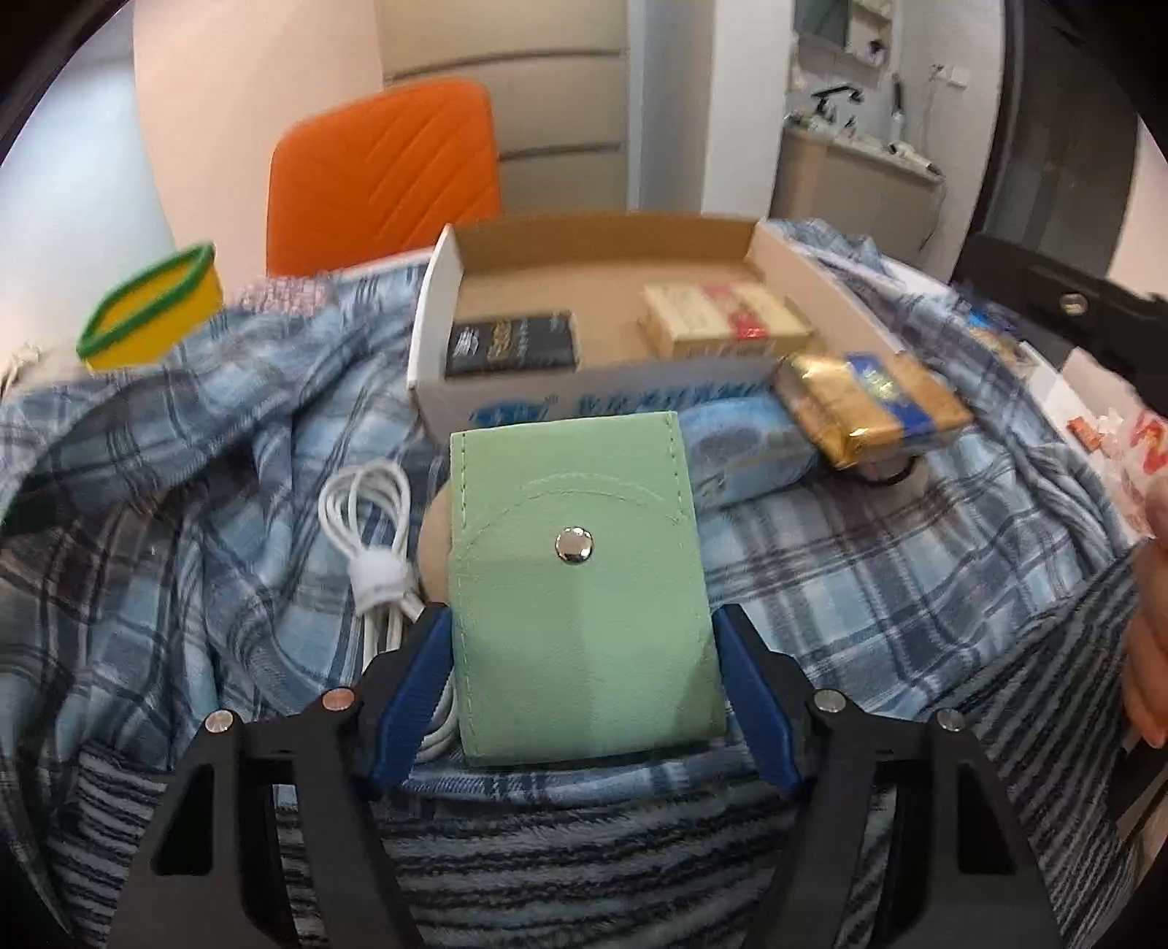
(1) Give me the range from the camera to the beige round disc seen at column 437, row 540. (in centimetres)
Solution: 14.8 cm
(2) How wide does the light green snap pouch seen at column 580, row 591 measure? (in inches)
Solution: 2.6 in
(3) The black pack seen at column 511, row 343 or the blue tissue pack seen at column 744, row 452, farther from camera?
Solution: The black pack
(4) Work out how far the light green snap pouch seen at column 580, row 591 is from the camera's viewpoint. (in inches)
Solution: 4.4 in
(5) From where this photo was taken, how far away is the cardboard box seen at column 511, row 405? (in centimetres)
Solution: 17.9 cm
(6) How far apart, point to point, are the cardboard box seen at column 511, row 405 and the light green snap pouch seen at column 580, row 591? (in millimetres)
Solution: 94 mm
